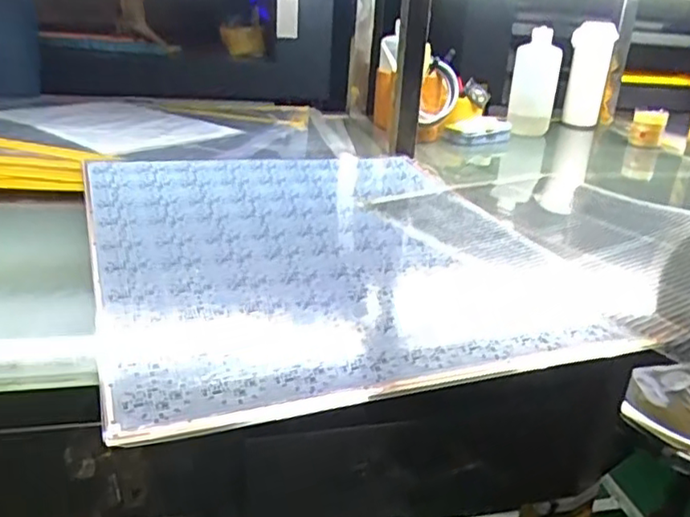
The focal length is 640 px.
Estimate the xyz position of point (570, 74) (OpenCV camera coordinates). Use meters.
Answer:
(0.418, -0.341, 1.178)

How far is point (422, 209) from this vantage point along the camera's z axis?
27.06 inches

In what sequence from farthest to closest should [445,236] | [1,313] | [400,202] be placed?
[400,202] → [445,236] → [1,313]

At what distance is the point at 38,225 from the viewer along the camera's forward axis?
606 millimetres

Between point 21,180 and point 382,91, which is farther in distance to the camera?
point 382,91

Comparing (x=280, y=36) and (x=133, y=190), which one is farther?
(x=280, y=36)

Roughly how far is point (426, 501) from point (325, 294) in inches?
6.71

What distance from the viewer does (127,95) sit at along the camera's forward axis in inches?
77.61

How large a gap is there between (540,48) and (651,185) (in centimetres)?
30.1

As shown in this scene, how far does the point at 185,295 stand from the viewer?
1.580ft

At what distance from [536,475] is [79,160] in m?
0.573

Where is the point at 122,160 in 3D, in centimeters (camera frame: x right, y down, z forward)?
(-25.3, -11.1, 73.4)

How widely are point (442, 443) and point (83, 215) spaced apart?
1.361ft

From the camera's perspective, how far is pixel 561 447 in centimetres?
48.9

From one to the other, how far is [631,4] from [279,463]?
1.140 meters

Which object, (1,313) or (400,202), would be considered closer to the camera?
(1,313)

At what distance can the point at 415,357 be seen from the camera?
40.2 centimetres

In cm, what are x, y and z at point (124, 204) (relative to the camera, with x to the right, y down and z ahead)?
(-21.5, -5.3, 63.1)

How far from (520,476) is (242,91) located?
176.6 cm

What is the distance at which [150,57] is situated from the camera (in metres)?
1.878

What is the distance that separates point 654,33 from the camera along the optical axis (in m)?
1.766

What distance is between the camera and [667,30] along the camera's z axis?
1797 millimetres

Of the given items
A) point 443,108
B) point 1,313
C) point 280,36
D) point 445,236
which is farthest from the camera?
point 280,36
